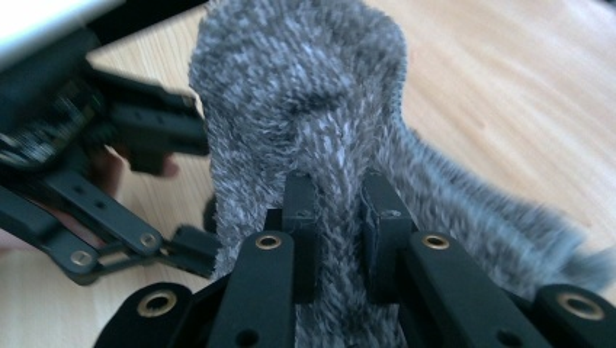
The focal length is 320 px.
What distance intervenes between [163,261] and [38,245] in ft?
0.14

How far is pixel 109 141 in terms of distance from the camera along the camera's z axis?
0.491ft

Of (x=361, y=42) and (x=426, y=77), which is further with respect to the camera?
(x=426, y=77)

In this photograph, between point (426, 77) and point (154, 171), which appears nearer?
point (154, 171)

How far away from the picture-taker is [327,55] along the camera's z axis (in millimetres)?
93

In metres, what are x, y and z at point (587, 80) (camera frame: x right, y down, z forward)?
(0.237, -0.079, 0.265)

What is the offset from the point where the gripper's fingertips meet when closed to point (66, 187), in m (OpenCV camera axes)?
(-0.103, -0.001, 0.010)

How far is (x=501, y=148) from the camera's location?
0.24 m

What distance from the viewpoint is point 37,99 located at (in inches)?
4.66

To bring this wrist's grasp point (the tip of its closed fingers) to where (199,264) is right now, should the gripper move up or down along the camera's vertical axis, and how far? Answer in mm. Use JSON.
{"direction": "down", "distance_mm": 32}

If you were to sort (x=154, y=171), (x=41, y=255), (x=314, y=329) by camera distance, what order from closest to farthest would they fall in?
1. (x=314, y=329)
2. (x=154, y=171)
3. (x=41, y=255)

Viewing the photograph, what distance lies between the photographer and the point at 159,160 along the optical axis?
0.18 meters

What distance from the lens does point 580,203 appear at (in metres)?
0.22

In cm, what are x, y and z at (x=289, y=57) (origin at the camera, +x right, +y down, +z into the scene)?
(-0.5, -3.5, 9.3)

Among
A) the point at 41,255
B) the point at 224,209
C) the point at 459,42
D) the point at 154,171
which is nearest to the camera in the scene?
the point at 224,209

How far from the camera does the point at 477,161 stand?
243mm

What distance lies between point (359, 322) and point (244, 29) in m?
0.09

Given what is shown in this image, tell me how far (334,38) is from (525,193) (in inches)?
8.13

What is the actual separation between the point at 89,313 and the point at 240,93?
0.23 m

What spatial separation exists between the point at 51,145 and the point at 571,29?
1.331 ft

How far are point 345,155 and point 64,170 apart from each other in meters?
0.12

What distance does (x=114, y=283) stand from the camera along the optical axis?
234mm

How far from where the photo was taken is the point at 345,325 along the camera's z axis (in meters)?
0.09

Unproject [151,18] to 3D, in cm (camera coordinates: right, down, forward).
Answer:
(-19.2, -19.3, 38.8)

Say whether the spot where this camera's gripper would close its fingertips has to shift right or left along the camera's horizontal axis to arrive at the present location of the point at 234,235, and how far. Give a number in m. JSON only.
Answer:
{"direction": "left", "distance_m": 0.034}

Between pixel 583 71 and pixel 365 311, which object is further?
pixel 583 71

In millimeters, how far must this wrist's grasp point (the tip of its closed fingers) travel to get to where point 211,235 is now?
55
